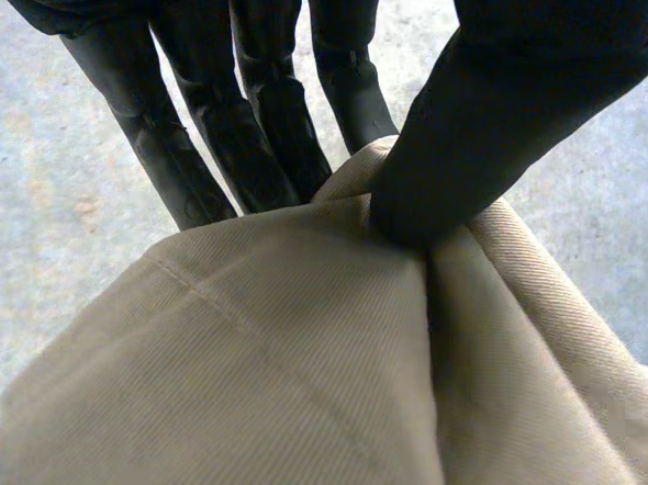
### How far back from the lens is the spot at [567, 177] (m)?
Maybe 0.895 m.

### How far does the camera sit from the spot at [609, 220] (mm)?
That's 932 mm.

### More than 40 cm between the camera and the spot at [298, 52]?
yes

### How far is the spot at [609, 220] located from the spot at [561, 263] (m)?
0.165 m

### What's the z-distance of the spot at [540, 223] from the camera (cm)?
Approximately 87.1 cm.

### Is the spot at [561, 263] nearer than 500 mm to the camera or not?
no

